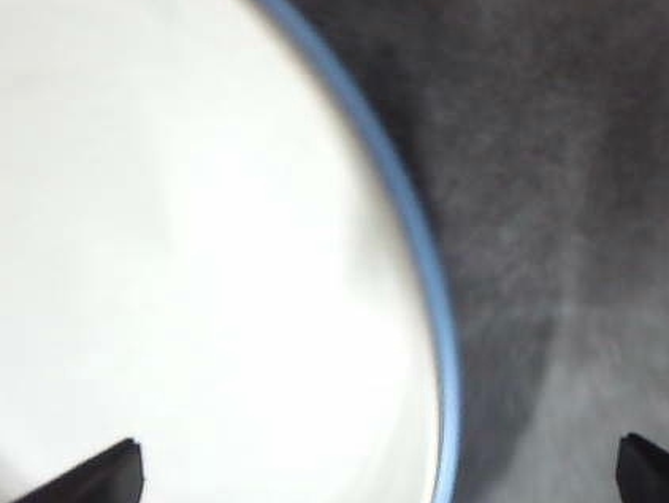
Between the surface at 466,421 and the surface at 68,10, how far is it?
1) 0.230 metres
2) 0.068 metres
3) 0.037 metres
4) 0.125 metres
4
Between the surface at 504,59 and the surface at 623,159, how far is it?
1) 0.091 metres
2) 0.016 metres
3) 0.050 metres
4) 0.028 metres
4
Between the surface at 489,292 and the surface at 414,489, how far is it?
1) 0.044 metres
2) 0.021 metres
1
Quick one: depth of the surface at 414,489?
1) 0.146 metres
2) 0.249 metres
1
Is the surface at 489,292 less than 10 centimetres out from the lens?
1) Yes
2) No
2
